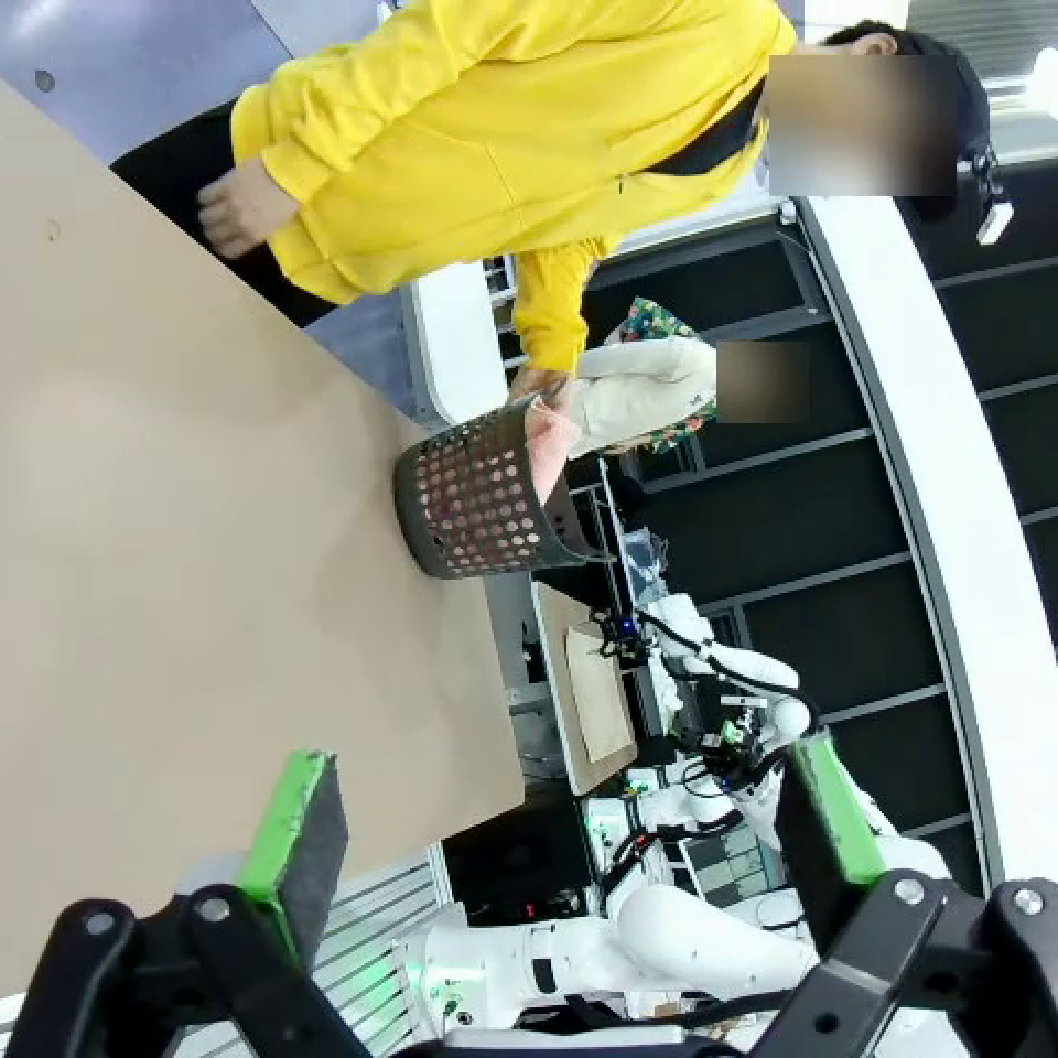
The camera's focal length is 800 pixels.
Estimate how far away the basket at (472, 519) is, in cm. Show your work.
True size ≈ 19.9 cm
Opposite edges: (450, 431), (511, 570)
Size in pixels = sqrt((511 - 450)^2 + (570 - 431)^2) = 152 px
Distance = focal length * true size / size in pixels = 800 * 19.9 / 152 = 104.7 cm
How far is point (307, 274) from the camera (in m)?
0.829
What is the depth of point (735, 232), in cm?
479.8
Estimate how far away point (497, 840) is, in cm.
210.4
